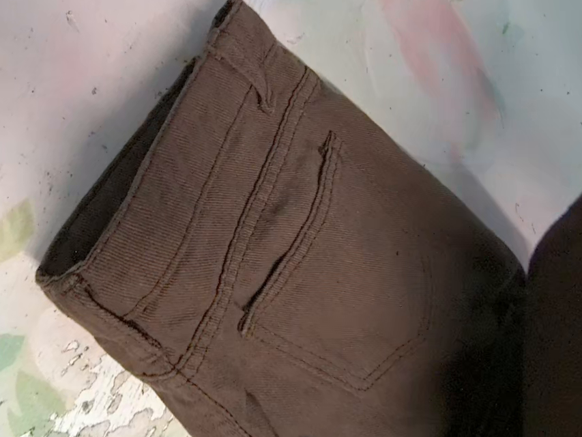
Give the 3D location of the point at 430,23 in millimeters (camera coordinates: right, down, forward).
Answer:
(104, -146, 399)

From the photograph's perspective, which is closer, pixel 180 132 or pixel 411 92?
pixel 180 132

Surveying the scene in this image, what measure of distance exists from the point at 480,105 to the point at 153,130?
31.4 centimetres

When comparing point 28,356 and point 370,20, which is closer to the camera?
point 28,356

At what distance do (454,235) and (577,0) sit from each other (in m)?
0.34

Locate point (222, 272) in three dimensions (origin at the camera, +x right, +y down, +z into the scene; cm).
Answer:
(-3.7, 2.6, 23.5)

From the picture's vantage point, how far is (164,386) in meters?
0.22

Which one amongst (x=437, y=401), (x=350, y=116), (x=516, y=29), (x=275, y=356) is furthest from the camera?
(x=516, y=29)

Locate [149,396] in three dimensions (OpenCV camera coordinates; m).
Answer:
(-0.077, 0.089, 0.239)

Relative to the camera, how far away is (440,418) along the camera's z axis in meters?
0.35

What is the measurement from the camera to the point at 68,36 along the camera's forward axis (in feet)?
0.68

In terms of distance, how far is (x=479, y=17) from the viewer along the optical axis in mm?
444

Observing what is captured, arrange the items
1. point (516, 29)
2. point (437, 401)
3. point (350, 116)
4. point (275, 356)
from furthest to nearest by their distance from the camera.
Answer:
point (516, 29) → point (437, 401) → point (350, 116) → point (275, 356)

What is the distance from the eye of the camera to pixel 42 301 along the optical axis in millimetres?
201

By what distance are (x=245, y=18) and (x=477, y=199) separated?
269mm

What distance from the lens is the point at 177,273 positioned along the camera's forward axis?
0.715 ft

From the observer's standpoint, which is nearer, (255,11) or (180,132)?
(180,132)

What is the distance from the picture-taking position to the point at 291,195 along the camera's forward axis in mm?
265

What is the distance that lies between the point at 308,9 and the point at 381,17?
72mm

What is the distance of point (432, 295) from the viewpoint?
34.7 cm

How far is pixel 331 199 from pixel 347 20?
0.13m

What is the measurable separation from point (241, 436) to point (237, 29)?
0.20 meters

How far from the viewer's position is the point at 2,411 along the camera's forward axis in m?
0.19
